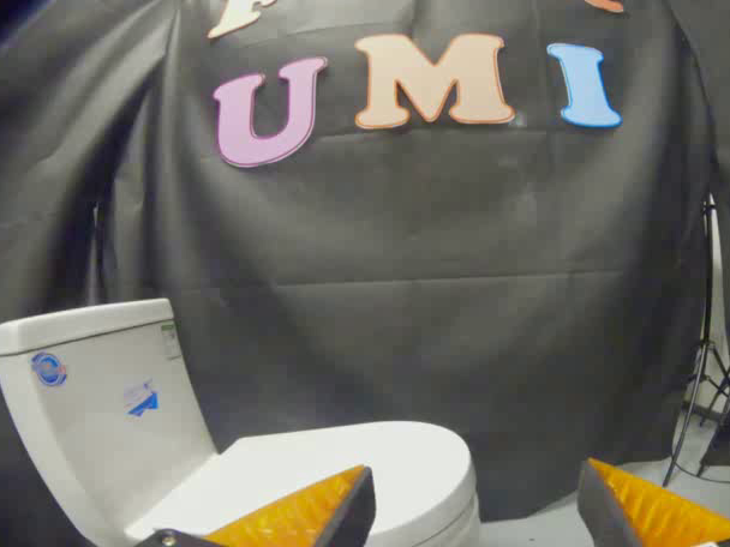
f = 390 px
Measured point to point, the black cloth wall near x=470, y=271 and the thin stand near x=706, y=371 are 0.869 m apart.
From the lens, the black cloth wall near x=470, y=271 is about 0.855 m away.
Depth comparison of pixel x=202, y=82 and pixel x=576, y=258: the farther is pixel x=202, y=82.
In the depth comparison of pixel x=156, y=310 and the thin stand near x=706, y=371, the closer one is pixel x=156, y=310.
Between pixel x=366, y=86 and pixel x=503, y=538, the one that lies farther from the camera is pixel x=366, y=86.
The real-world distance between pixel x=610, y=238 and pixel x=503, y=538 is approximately 0.872 m.
